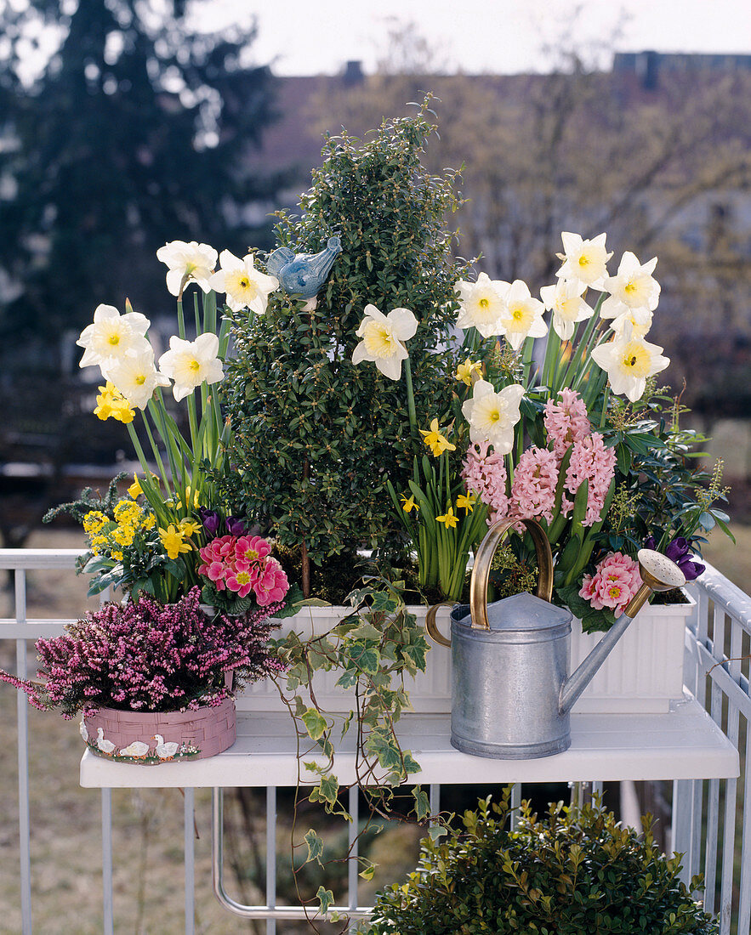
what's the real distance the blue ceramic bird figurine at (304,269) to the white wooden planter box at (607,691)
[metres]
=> 0.694 m
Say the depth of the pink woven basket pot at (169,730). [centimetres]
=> 154.3 cm
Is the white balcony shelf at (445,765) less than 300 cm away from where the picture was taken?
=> yes
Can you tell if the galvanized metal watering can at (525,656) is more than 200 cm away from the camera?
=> no
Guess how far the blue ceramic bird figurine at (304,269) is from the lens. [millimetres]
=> 1571 mm
